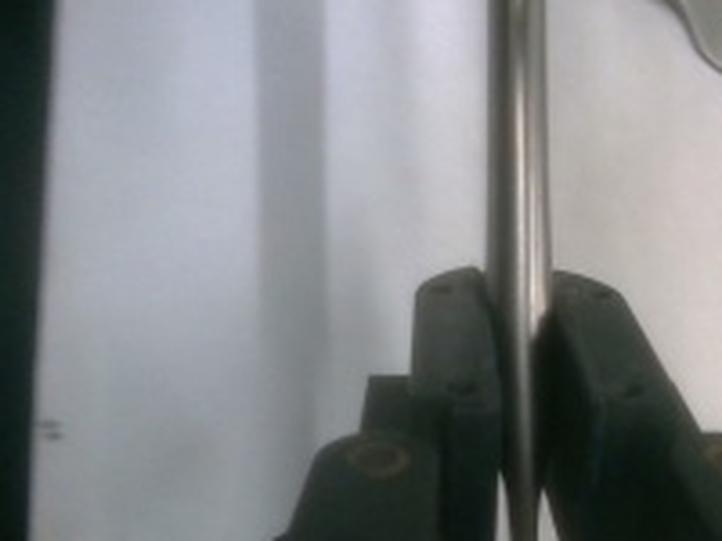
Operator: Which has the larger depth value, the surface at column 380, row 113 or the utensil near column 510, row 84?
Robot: surface at column 380, row 113
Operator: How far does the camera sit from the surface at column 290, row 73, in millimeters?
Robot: 136
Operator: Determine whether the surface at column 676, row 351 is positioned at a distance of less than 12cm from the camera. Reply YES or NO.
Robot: NO
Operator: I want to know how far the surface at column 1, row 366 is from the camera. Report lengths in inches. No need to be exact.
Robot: 4
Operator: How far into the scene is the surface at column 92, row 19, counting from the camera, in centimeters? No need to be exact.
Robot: 13
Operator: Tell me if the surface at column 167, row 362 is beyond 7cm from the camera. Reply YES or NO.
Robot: YES
